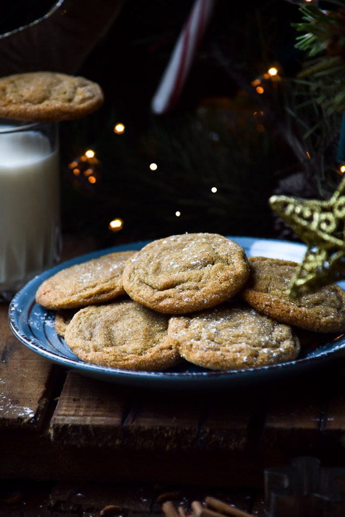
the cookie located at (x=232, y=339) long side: 8 cm
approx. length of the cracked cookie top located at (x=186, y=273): 8 cm
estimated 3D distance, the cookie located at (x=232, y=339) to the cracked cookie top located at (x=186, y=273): 6 cm
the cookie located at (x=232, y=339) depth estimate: 55 cm
